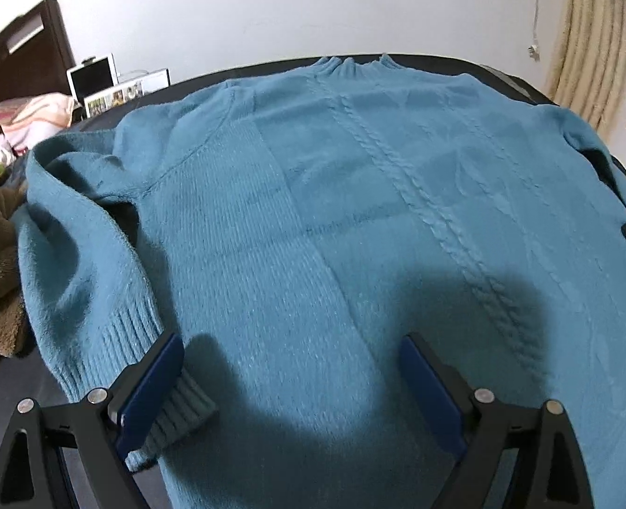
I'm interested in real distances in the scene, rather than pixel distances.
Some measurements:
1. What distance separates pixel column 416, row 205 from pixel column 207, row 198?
5.0 inches
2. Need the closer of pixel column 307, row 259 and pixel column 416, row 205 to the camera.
Pixel column 307, row 259
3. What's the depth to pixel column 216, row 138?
8.1 inches
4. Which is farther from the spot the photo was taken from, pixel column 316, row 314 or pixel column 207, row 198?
Pixel column 207, row 198
